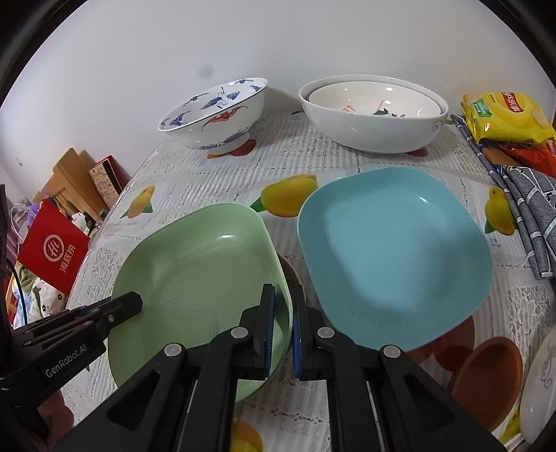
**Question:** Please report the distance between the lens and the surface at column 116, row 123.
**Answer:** 0.409 metres

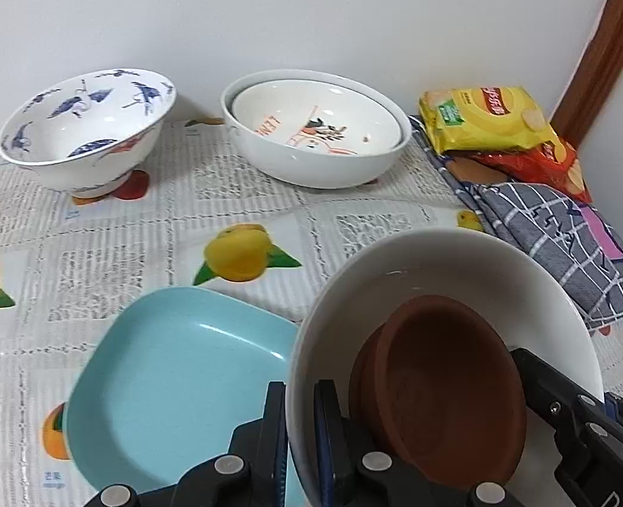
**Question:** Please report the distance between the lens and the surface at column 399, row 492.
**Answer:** 0.062 metres

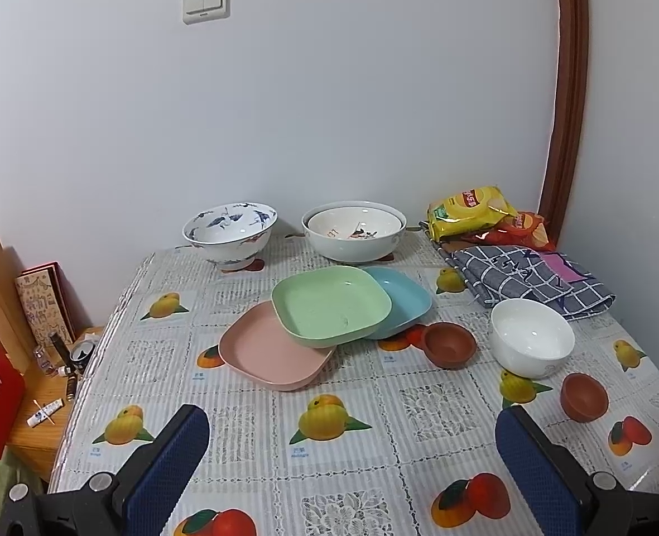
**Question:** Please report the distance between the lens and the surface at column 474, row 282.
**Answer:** 0.529 metres

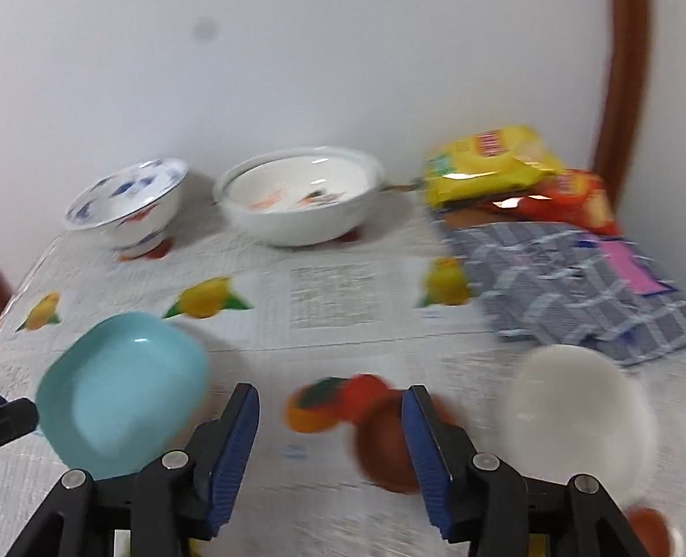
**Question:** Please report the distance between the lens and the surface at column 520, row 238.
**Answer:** 0.342 metres

